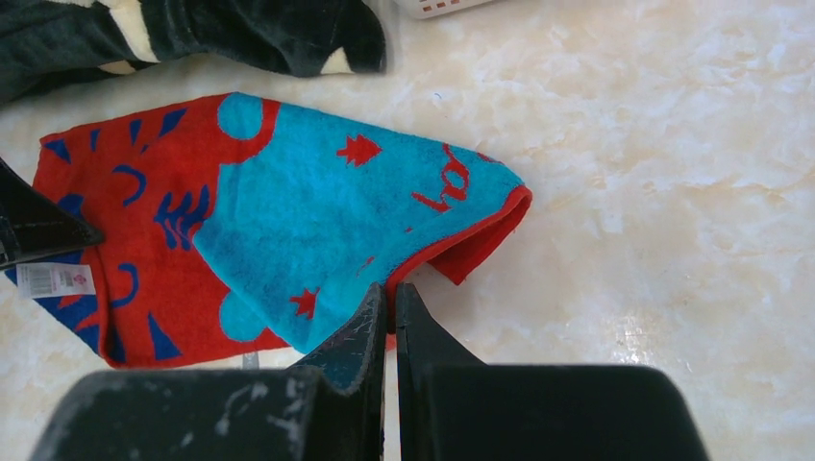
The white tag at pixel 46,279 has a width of 2.7 cm.
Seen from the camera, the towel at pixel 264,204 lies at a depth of 32.4 cm.
